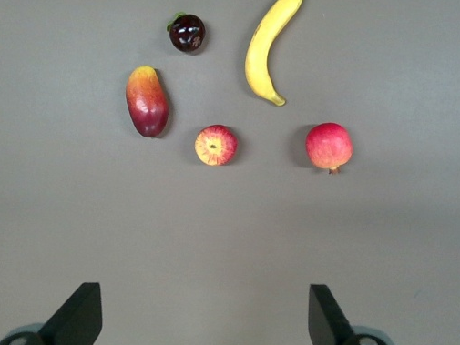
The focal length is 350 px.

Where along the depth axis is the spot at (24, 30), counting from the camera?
636 millimeters
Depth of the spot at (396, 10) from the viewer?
597 millimeters
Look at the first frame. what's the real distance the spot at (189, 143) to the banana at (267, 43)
221 millimeters
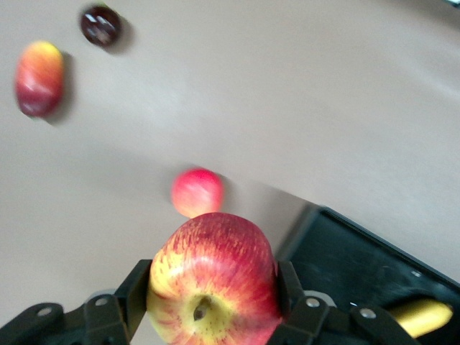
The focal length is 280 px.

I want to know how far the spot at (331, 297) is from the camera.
451 millimeters
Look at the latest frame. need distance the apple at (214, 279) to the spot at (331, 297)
398 millimeters
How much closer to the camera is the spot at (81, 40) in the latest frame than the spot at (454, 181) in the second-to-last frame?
166 millimeters
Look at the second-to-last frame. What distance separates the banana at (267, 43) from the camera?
584 millimeters
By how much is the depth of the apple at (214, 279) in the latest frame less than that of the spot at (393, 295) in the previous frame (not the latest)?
547 millimeters
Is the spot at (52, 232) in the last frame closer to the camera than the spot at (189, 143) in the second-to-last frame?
yes
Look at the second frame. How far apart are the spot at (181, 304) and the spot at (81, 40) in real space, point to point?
503 millimeters
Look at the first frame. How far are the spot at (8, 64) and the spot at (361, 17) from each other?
644 millimeters
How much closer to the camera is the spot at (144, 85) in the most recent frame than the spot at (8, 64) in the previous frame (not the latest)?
185 millimeters
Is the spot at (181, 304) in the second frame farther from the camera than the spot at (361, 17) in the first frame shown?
no
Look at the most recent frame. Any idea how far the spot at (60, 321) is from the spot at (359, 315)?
110 millimeters
